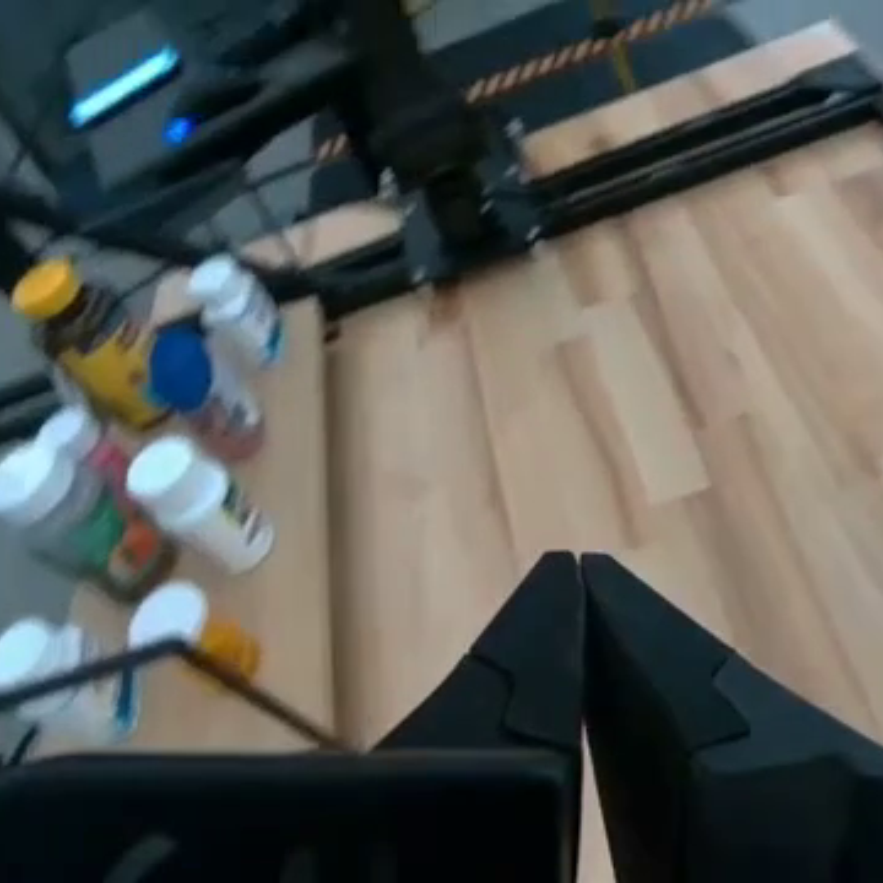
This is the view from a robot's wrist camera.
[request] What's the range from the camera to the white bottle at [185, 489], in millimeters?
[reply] Approx. 471mm.
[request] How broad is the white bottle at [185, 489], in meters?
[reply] Approx. 0.046m.
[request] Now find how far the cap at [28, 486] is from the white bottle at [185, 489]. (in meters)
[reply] Approx. 0.093m.
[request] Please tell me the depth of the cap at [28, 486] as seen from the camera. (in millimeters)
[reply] Approx. 469mm.
